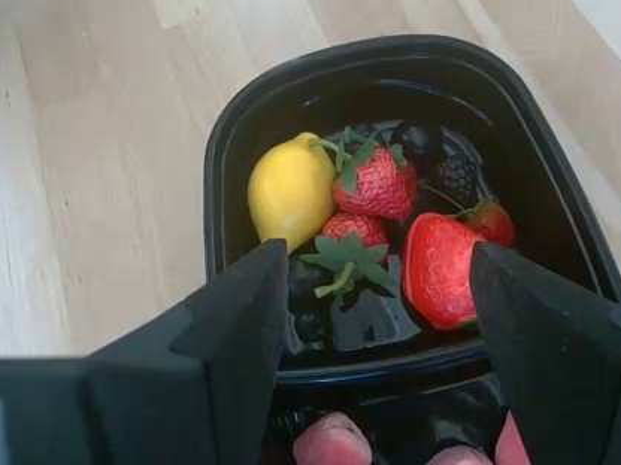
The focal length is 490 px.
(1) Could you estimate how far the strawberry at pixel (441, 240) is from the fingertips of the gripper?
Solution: 10.4 centimeters
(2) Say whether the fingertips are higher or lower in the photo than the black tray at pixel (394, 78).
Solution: Lower
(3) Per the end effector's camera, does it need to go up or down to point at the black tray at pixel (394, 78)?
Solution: Up
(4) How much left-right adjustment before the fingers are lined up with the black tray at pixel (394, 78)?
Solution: Right 2.1 centimeters
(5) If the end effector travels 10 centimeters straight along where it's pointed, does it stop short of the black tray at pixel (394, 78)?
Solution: Yes
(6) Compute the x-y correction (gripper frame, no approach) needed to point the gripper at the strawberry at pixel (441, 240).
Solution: Right 3.5 centimeters, down 3.5 centimeters
